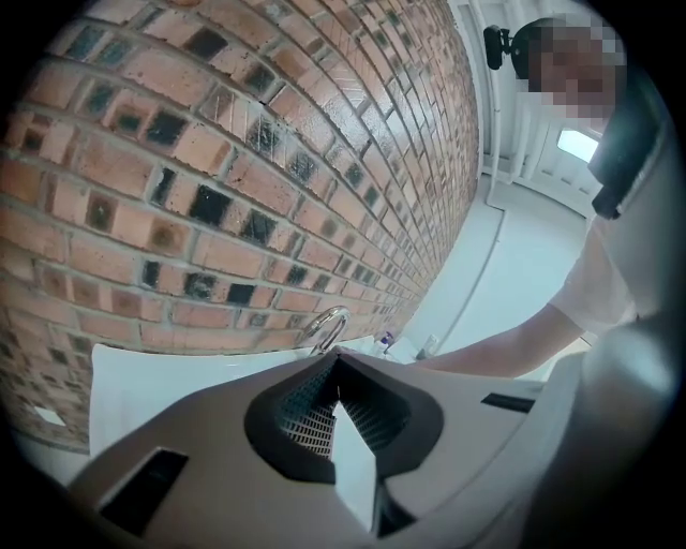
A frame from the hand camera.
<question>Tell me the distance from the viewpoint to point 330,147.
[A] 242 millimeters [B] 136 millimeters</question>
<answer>A</answer>
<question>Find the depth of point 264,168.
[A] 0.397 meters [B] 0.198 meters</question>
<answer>B</answer>
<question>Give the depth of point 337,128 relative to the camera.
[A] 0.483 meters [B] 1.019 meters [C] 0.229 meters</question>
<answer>C</answer>
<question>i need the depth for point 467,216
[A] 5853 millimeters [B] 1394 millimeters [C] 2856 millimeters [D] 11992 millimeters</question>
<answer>B</answer>
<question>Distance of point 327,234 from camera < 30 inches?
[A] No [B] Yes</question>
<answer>B</answer>
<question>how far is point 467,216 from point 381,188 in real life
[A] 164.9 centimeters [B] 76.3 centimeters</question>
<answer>A</answer>
